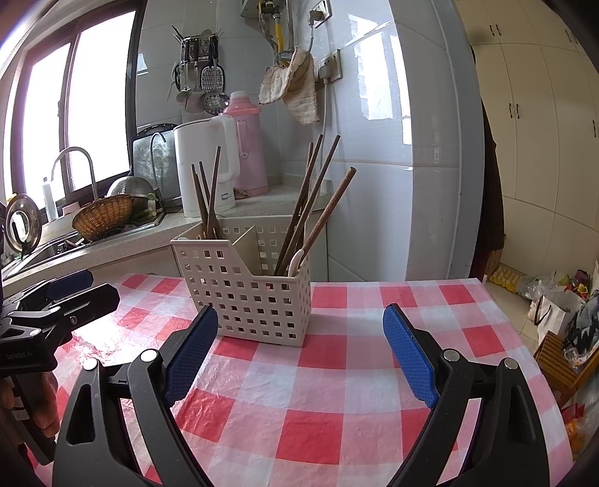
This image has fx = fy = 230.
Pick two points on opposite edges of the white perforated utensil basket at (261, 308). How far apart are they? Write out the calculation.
Actual size ≈ 15.8 cm
Edge pixels: (238, 217), (243, 338)
Size in pixels = √((243 - 238)² + (338 - 217)²) = 121 px
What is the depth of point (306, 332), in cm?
29.5
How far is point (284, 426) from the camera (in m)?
0.17
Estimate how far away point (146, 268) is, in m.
0.51
